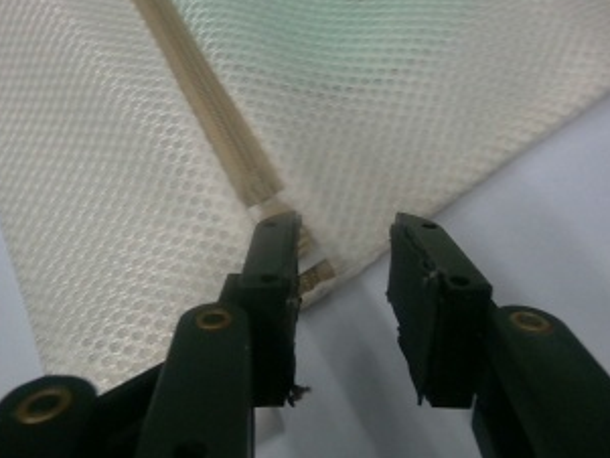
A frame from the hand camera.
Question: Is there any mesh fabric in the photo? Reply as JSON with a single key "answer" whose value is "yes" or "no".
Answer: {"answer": "yes"}

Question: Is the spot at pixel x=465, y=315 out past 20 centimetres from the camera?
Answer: Nope.

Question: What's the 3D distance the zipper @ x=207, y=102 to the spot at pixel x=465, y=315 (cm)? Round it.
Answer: ~12 centimetres.

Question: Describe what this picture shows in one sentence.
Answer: A black two-fingered gripper is positioned at the edge of a whitish mesh fabric item with a tan zipper, lying on a pale surface.

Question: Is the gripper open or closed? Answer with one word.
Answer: Open

